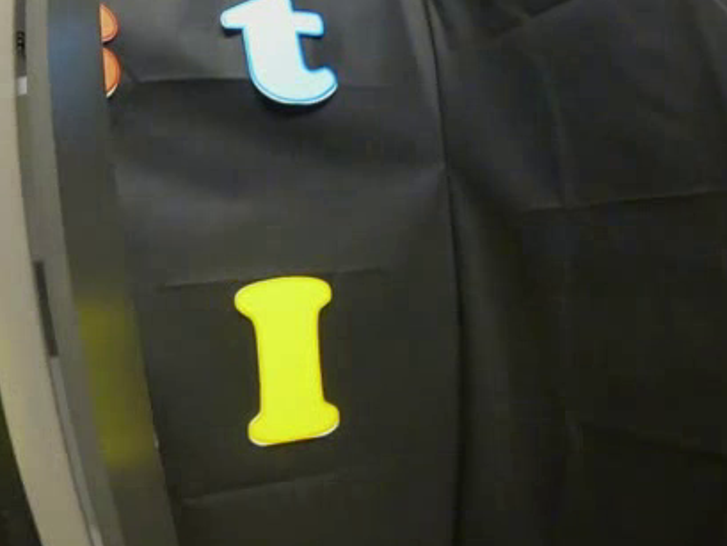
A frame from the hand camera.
Would you say the point at (583, 365) is behind the point at (388, 401), depth-wise, from the camera's view? Reply YES or NO. -> NO
whats closer to the camera the point at (283, 88) or the point at (630, 390) -> the point at (630, 390)
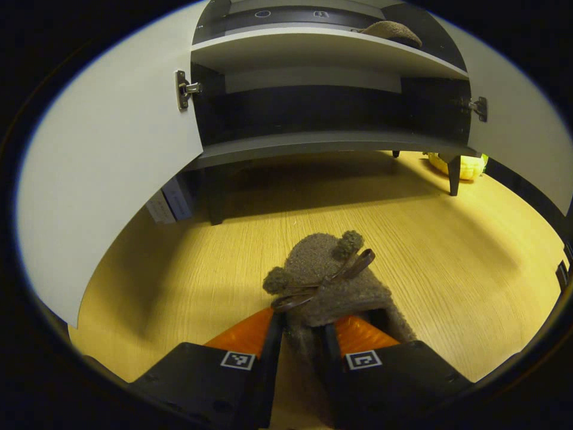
Would you say the fuzzy brown shoe at (331, 280) is behind the point at (332, 171), depth-wise, from the camera's view? Reply YES or NO. -> NO
whats closer to the camera the point at (240, 199) or the shoe cabinet at (331, 143) -> the shoe cabinet at (331, 143)
